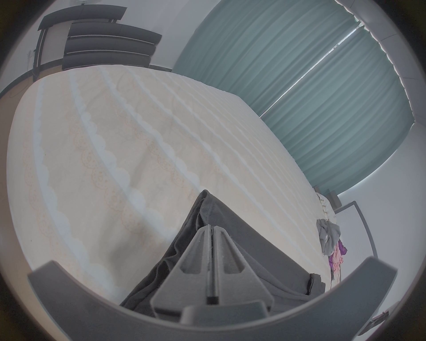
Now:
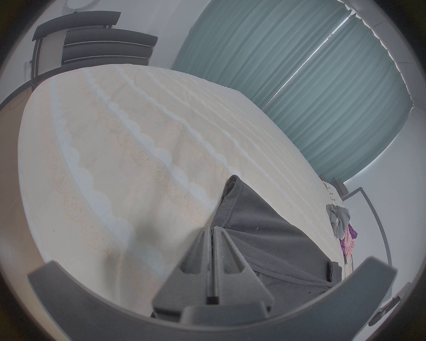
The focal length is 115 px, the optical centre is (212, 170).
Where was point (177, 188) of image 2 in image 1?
[131, 214]
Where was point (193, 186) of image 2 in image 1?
[150, 212]
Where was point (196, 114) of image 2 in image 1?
[176, 123]
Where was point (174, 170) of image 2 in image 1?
[131, 193]
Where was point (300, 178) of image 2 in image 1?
[291, 192]
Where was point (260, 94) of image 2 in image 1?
[260, 100]
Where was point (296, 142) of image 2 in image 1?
[292, 151]
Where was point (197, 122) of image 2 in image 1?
[174, 134]
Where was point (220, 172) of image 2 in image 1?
[187, 194]
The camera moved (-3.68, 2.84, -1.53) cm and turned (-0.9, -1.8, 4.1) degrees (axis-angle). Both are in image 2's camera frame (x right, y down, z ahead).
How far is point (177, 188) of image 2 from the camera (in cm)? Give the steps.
In image 1: (131, 214)
Lens distortion: too large to triangulate
Estimated depth ≈ 11.1 cm
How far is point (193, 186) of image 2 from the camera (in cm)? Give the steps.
In image 1: (150, 212)
Lens distortion: too large to triangulate
Estimated depth ≈ 12.4 cm
